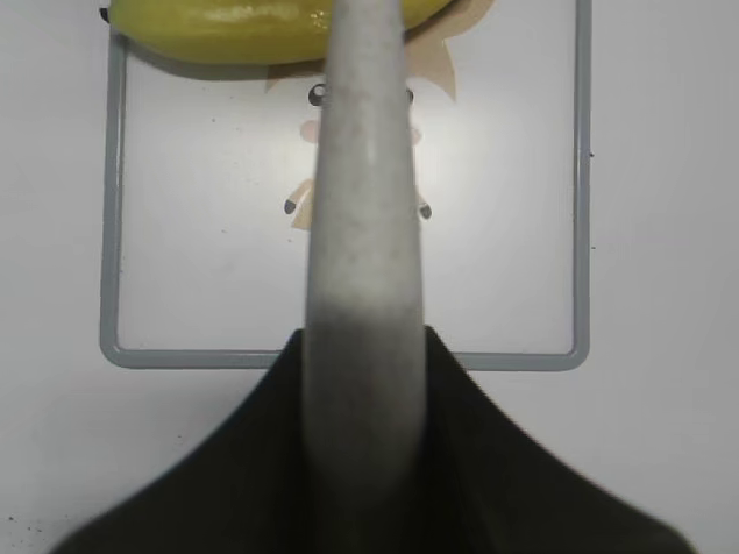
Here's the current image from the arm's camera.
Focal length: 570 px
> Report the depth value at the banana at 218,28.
228mm
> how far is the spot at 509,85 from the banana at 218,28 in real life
131mm
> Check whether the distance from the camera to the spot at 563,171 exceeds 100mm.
Yep
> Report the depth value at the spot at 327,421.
83mm
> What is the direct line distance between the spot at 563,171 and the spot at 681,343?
99mm
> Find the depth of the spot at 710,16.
267mm
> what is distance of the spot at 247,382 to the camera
266mm
